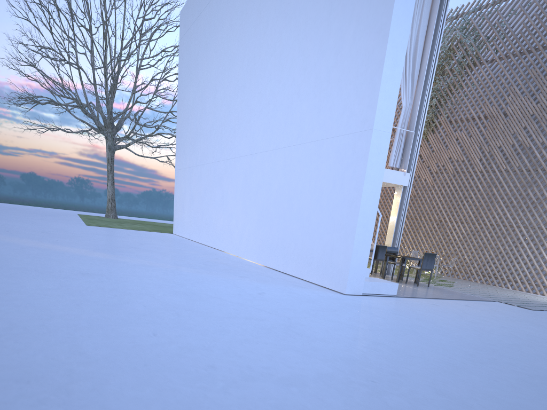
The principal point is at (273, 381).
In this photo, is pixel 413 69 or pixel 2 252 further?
pixel 413 69

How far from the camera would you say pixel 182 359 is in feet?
6.03

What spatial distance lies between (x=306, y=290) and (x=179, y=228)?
6.77 metres

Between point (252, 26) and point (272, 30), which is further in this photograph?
point (252, 26)

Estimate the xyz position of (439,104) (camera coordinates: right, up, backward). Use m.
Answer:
(2.85, 4.77, -7.55)

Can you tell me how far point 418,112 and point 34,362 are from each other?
20.4 ft

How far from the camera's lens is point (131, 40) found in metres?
13.9

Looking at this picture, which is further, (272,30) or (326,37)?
(272,30)

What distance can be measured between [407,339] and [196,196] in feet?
23.4

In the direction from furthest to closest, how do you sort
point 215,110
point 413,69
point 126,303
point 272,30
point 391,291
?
1. point 215,110
2. point 413,69
3. point 272,30
4. point 391,291
5. point 126,303

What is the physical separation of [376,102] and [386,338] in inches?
89.2

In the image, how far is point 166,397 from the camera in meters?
1.45

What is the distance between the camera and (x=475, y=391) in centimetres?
189

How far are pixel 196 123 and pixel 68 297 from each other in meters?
7.12

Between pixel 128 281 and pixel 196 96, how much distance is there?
6.62 metres

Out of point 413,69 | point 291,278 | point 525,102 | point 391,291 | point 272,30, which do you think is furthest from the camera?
point 525,102

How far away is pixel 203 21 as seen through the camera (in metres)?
7.68

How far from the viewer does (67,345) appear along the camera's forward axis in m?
1.84

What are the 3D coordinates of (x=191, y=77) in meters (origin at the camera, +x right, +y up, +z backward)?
(-1.59, 5.88, -8.50)

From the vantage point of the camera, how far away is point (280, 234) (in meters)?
5.33

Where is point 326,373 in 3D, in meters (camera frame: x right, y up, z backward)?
(0.23, 0.04, -1.88)

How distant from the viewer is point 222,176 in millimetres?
7134

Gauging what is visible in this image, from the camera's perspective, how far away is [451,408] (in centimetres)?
165
